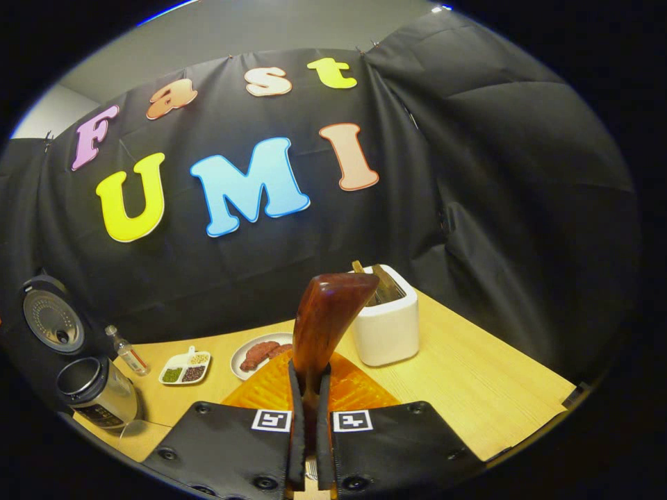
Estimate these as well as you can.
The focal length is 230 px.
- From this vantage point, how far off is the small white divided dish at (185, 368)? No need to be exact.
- approximately 427 mm
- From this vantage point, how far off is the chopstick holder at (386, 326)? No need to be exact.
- approximately 352 mm
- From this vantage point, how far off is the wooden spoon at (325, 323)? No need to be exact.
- approximately 86 mm
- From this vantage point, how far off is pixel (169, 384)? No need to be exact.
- approximately 356 mm
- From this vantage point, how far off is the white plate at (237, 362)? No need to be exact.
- approximately 455 mm
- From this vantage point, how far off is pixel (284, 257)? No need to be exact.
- approximately 768 mm
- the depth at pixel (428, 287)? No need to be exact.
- approximately 910 mm
